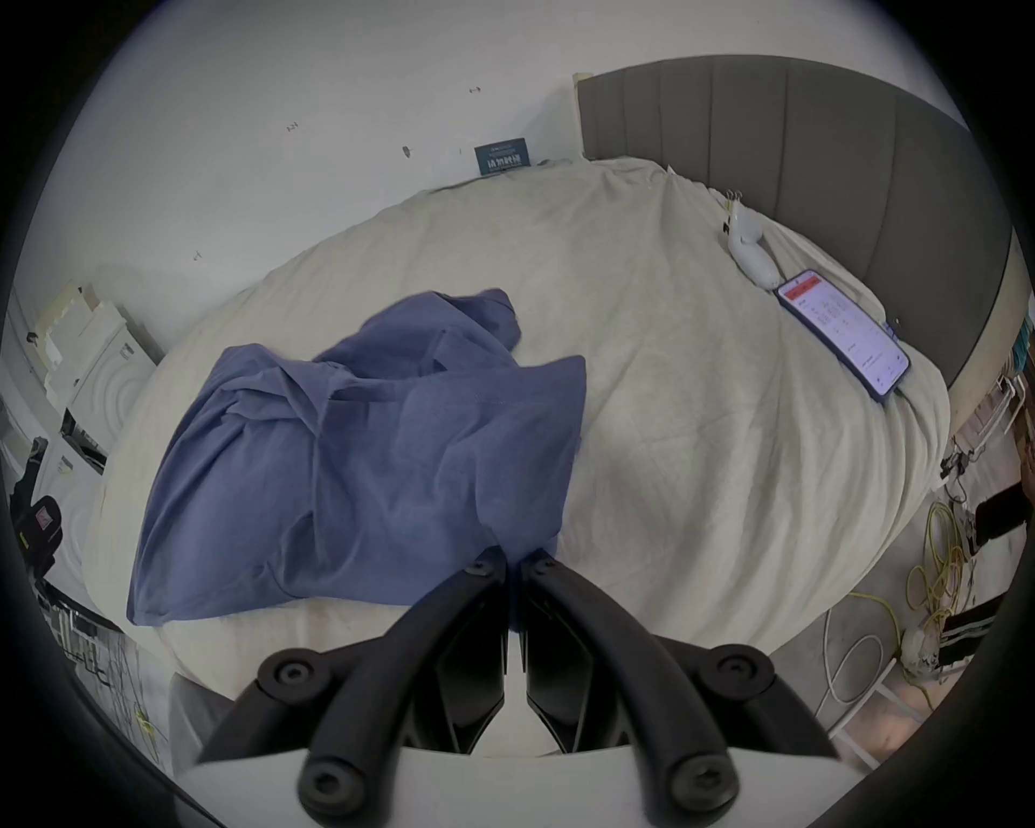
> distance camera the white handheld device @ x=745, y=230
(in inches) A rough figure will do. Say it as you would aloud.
Ten inches
